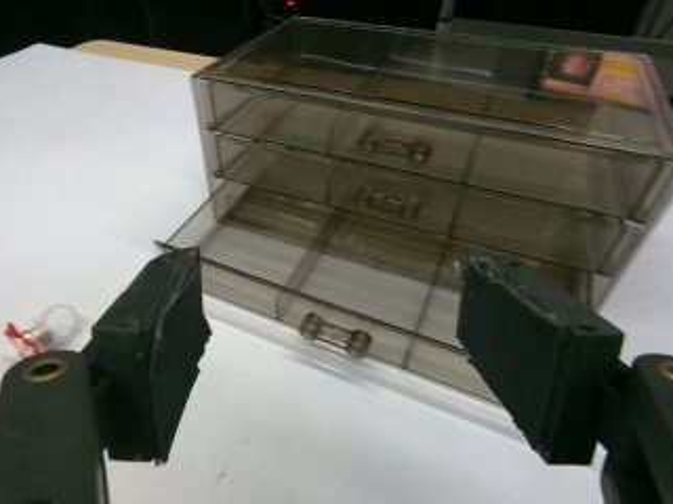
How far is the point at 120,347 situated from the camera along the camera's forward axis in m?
0.064

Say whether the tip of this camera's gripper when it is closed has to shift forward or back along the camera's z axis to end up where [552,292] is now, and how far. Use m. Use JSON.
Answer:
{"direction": "back", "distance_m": 0.031}

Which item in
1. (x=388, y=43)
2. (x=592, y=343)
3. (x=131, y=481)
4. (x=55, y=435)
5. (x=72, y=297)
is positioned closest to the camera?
(x=55, y=435)

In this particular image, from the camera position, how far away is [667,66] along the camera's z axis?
4.036 ft

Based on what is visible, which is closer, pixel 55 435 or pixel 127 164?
pixel 55 435

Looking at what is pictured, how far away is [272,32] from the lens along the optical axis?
0.304 m

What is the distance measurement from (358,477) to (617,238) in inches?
6.16

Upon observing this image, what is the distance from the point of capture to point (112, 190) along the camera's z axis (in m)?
0.336

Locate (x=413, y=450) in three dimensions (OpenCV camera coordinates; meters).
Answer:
(0.033, 0.087, 0.203)

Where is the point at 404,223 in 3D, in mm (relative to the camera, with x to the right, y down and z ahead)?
(37, -16, 255)

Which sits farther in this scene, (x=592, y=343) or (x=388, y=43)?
(x=388, y=43)

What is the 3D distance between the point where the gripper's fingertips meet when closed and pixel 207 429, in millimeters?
128

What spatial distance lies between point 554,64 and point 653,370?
0.264 metres

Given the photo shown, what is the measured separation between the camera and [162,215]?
12.46 inches

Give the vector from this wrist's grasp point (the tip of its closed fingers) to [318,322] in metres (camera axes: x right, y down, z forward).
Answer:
(-0.007, 0.027, 0.116)

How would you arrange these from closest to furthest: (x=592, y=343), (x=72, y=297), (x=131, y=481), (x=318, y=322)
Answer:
(x=592, y=343), (x=131, y=481), (x=318, y=322), (x=72, y=297)

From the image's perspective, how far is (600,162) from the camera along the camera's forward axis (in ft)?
0.660

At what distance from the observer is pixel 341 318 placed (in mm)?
223

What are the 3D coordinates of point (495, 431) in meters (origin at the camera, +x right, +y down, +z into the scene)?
(0.070, 0.081, 0.212)

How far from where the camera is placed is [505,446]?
0.207 m

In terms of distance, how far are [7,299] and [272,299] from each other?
0.160 m

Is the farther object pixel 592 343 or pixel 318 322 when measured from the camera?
pixel 318 322

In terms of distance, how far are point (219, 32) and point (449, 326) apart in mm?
1588

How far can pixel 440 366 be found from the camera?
0.717ft

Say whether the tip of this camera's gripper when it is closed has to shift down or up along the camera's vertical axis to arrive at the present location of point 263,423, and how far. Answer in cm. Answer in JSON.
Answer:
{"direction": "down", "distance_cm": 7.0}

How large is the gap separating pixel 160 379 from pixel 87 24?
143.9 centimetres

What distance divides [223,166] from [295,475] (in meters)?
0.180
